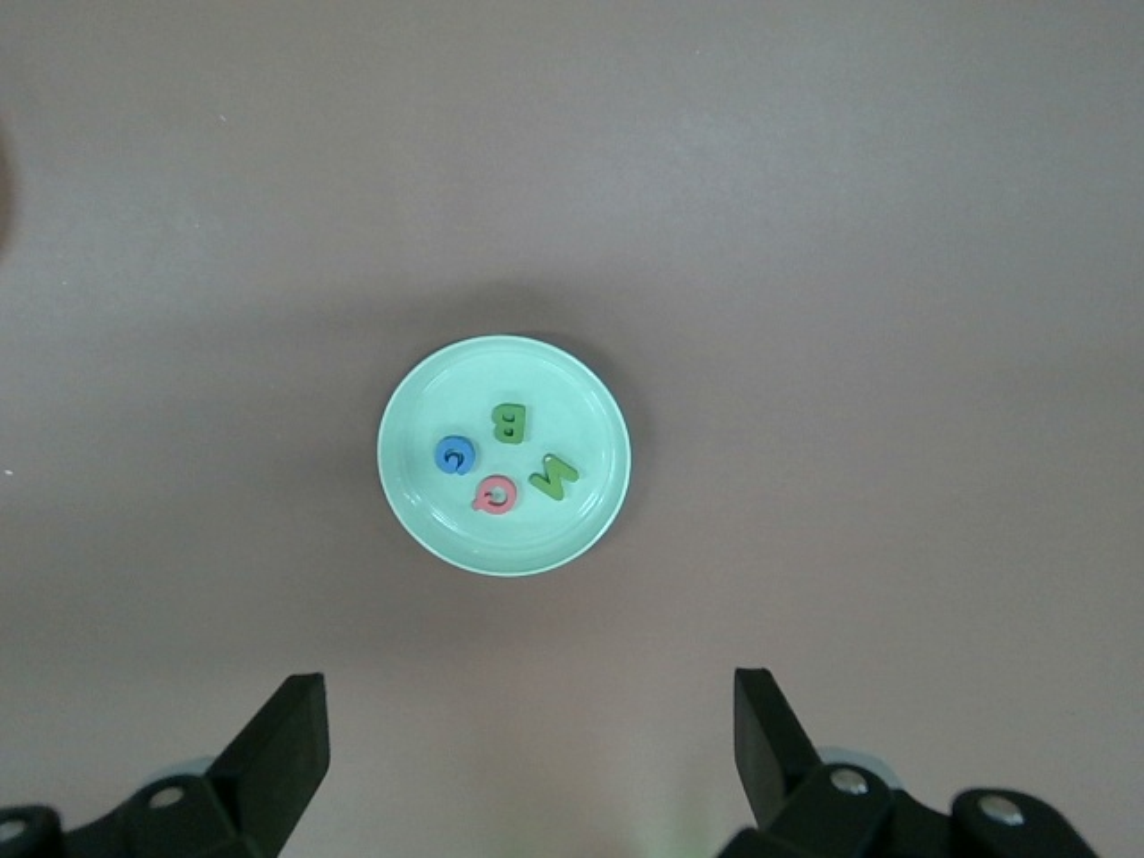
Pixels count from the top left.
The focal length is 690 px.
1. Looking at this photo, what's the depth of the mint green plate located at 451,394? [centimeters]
It's 55.0 centimeters away.
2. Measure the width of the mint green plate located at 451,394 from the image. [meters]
About 0.198 meters, judging by the image.
